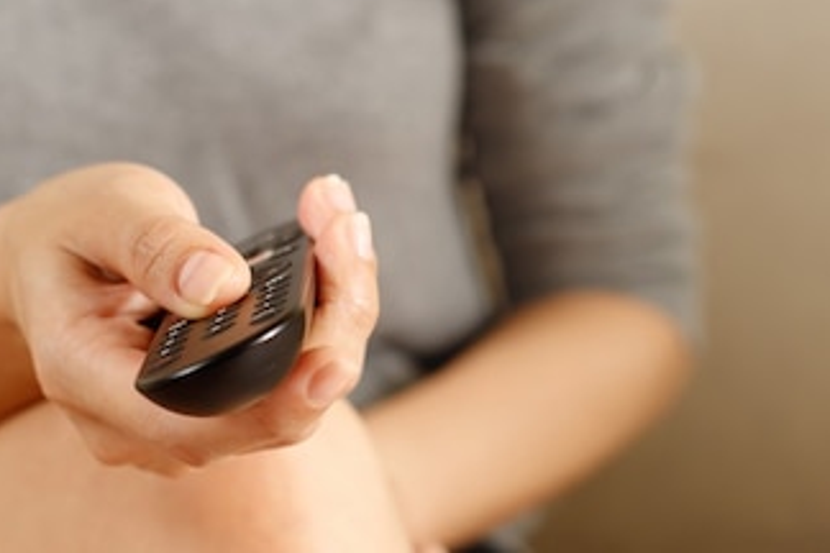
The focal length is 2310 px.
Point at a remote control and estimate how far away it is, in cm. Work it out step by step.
Position in the image: (236, 334)
Edges: (167, 408), (308, 236)
Span in pixels = √((308 - 167)² + (408 - 236)²) = 222 px
Physical span ≈ 6.5 cm
Distance from the camera = focal length × physical span / span in pixels = 2310 × 6.5 / 222 = 67.6 cm
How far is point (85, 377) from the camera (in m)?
0.741
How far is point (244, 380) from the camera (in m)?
0.672
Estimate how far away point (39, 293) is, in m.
0.776
